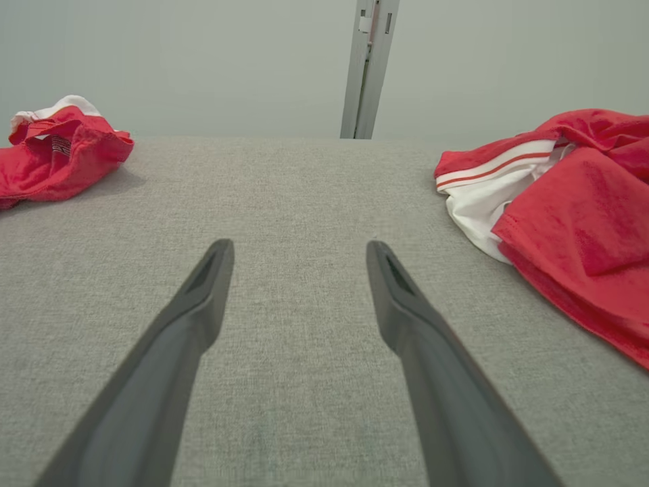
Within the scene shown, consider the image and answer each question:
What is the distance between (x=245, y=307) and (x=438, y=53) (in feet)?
2.305

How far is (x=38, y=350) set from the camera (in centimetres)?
17.0

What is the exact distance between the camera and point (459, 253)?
0.879 ft

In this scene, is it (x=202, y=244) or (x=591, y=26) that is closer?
(x=202, y=244)

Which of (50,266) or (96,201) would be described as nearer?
(50,266)

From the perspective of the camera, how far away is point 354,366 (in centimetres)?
19.0

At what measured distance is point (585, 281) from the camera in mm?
251

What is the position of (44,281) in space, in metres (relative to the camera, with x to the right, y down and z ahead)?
(-0.192, 0.026, 0.205)

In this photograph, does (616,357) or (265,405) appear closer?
(265,405)

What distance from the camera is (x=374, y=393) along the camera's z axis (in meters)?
0.181

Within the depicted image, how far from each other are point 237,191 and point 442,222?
18.7 cm

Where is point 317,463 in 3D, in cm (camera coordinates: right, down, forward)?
(-0.3, 10.3, 15.6)

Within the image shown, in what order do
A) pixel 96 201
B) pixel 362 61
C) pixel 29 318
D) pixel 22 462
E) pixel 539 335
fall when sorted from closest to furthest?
1. pixel 22 462
2. pixel 29 318
3. pixel 539 335
4. pixel 96 201
5. pixel 362 61

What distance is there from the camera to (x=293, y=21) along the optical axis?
0.604 meters

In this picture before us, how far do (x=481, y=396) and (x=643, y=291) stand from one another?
26.7cm

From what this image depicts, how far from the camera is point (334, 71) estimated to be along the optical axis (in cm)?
67.5

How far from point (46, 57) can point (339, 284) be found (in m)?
0.755

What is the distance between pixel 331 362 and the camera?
0.623 feet

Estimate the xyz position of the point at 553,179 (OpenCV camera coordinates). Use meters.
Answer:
(0.168, -0.048, 0.255)

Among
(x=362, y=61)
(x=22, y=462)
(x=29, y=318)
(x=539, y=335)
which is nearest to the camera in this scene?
(x=22, y=462)

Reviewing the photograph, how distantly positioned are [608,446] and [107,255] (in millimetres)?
325

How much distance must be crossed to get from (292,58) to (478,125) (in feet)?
1.527

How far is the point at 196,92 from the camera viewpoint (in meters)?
0.653
